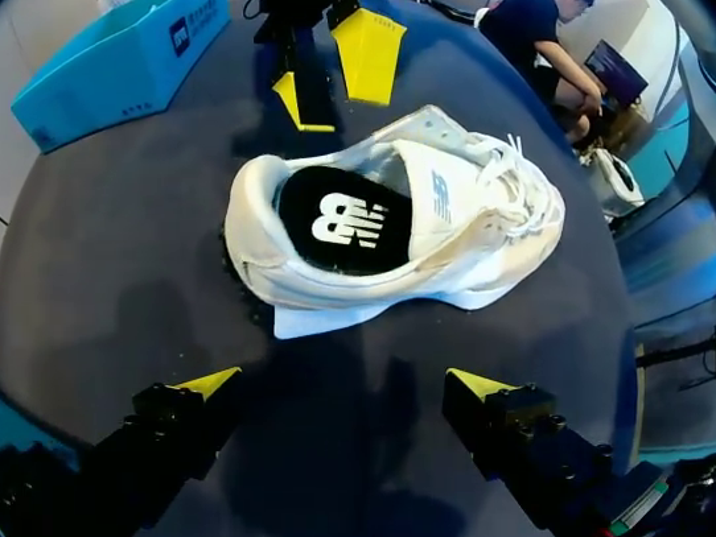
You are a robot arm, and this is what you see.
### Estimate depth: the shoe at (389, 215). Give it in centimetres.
Maybe 16.1 centimetres.

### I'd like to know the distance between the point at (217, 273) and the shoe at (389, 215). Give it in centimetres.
It's about 13.9 centimetres.

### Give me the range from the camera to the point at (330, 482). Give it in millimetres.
Approximately 159 millimetres.

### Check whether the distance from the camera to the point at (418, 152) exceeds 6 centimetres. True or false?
true

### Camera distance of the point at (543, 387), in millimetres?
It's about 205 millimetres away.

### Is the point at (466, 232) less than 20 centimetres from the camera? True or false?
true

